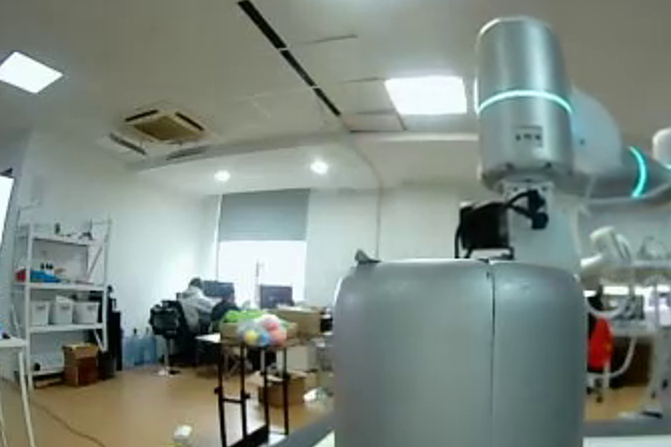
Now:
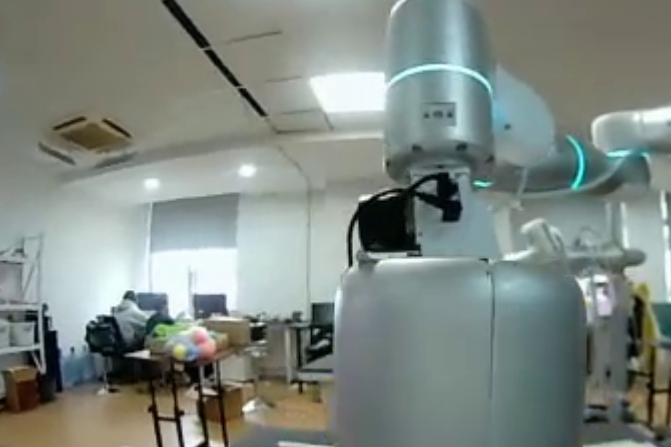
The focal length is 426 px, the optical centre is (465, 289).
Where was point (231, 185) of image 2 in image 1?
[302, 180]
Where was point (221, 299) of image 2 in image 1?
[287, 291]
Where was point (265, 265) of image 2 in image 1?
[334, 259]
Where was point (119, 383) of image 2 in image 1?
[180, 366]
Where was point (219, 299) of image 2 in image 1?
[285, 290]
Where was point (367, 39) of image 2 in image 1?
[440, 45]
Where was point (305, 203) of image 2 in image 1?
[376, 201]
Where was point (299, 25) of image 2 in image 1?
[374, 29]
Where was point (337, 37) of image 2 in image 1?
[411, 42]
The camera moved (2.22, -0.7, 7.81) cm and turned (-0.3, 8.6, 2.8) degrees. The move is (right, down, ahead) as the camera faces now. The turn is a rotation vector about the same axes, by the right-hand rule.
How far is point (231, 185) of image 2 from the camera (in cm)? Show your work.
Match in image 1: (302, 180)
Lens distortion: too large to triangulate
Depth ≈ 448.2 cm
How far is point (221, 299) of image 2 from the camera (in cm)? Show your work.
Match in image 1: (287, 291)
Lens distortion: too large to triangulate
Depth ≈ 429.5 cm
